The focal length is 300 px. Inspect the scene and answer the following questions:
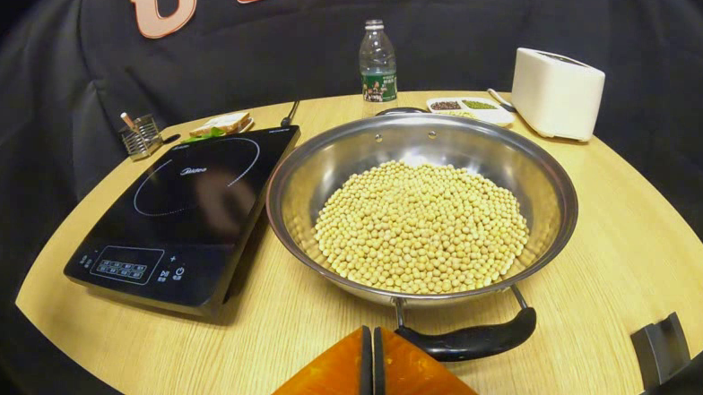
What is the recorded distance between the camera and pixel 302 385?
0.086m

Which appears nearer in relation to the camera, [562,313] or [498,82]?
[562,313]

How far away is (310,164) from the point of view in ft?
0.920

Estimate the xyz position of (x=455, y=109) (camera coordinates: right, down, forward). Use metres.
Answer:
(0.204, -0.200, 0.519)

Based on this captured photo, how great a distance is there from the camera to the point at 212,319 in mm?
203

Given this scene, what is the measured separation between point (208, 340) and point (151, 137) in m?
0.614

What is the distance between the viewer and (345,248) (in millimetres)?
238

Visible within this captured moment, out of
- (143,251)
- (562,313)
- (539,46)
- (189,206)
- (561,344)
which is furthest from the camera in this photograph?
(539,46)

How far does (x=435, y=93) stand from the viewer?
2.231 feet

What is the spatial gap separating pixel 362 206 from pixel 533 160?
178mm

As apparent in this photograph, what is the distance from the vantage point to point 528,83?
43.5cm

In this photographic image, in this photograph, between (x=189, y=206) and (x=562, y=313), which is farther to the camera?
(x=189, y=206)

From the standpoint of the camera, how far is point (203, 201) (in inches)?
10.73

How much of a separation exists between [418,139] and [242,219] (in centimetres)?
21.7

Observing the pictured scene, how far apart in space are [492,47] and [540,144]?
45.9 centimetres

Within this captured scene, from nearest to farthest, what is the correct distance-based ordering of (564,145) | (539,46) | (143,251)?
(143,251) → (564,145) → (539,46)

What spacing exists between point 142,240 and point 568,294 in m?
0.396

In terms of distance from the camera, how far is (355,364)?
0.102 m

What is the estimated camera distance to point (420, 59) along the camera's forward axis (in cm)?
69.6

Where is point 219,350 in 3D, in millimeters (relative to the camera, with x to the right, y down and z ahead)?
(-106, 133, 177)

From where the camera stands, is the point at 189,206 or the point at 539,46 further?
the point at 539,46

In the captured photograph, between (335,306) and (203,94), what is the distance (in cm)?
83.4

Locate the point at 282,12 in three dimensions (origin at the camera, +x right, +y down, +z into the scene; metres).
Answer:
(-0.193, -0.559, 0.597)
